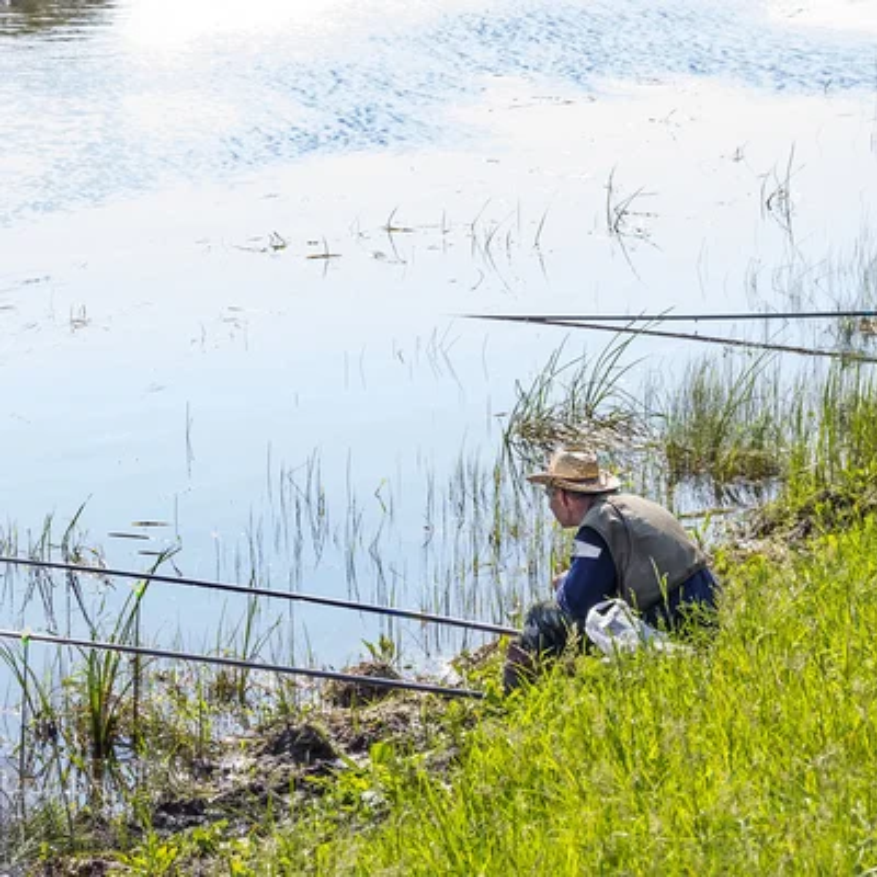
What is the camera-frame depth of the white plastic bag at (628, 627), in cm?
1058.6
